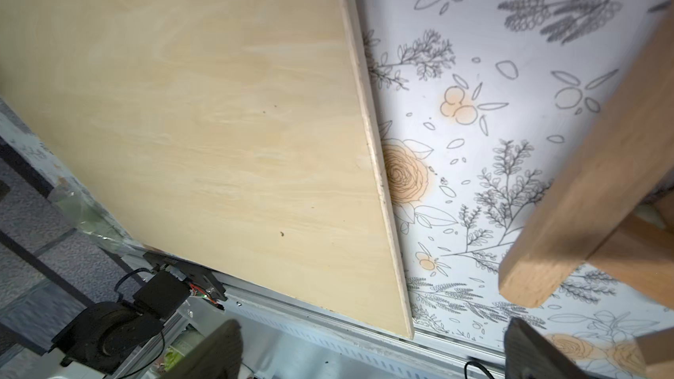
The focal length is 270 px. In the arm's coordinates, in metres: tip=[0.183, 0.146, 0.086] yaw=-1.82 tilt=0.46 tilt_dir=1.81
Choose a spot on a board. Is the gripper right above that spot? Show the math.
Board: at (176, 62)
Going straight down, the gripper lands at: (428, 193)
Offset right in the image ~ -0.151 m
Offset up in the image ~ 0.053 m
Image right, in the arm's axes = (cos(yaw), sin(yaw)) = (cos(-1.82), sin(-1.82)) = (-0.247, -0.969)
Image up, in the arm's axes = (-sin(yaw), cos(yaw)) = (0.969, -0.247)
Move = offset right * image right + offset up * image up = -0.151 * (-0.247, -0.969) + 0.053 * (0.969, -0.247) = (0.089, 0.133) m
New position = tip + move = (0.183, 0.146) + (0.089, 0.133) = (0.272, 0.279) m
Length of the move = sqrt(0.089**2 + 0.133**2) = 0.160 m
Lined up (within 0.02 m)? 0.160 >= 0.02, so no
